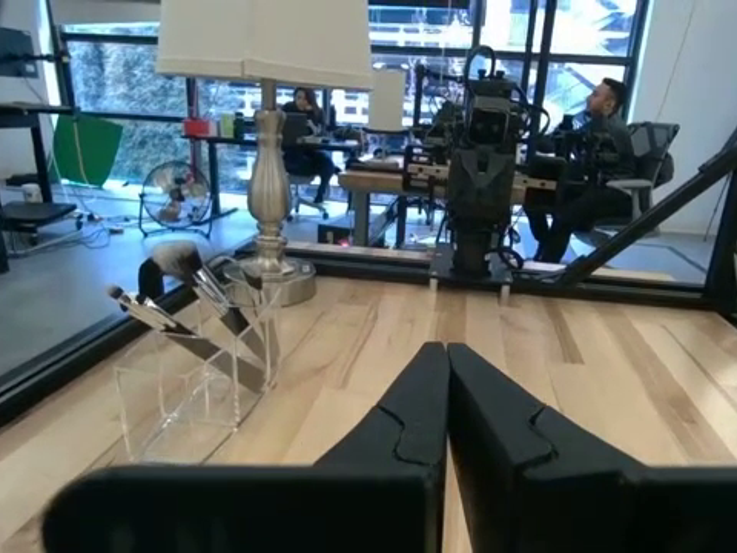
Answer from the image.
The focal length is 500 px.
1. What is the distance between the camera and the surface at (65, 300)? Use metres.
Approx. 2.953 m
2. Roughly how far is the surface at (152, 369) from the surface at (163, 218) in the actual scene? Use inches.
Approx. 166.0 in
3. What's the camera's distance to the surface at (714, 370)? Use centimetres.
Approx. 52.3 cm
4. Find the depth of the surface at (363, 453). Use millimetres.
Approx. 61 mm
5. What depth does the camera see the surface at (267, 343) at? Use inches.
Approx. 19.1 in
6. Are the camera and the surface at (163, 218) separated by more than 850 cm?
No
